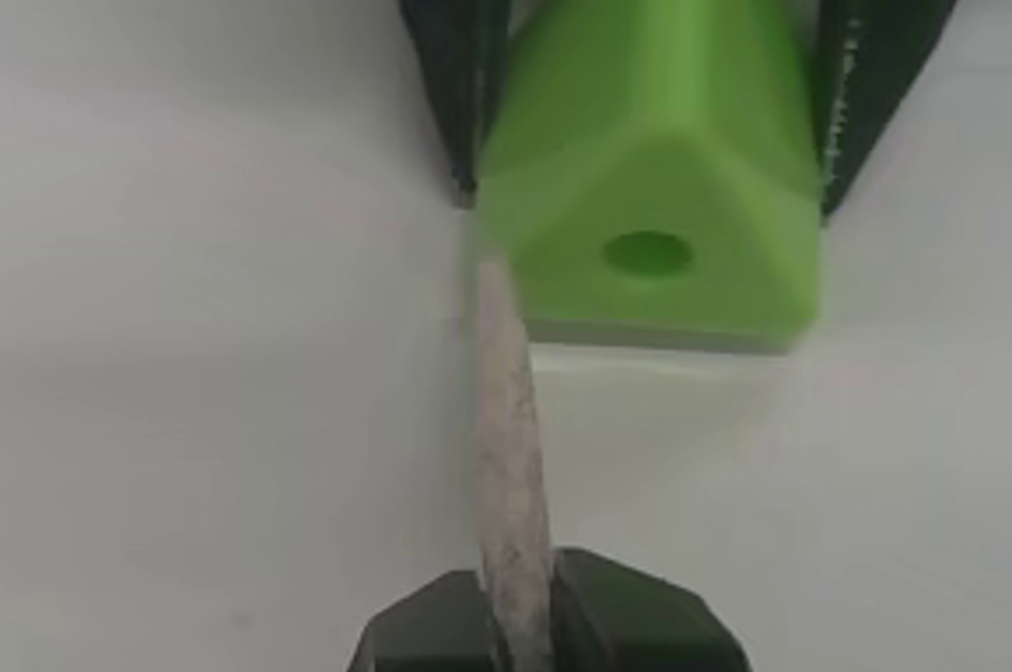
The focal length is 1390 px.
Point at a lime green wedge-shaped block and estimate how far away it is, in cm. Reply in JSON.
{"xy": [649, 197], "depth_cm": 11.0}
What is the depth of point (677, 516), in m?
0.119
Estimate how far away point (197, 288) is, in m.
0.134
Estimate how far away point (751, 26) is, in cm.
11.7
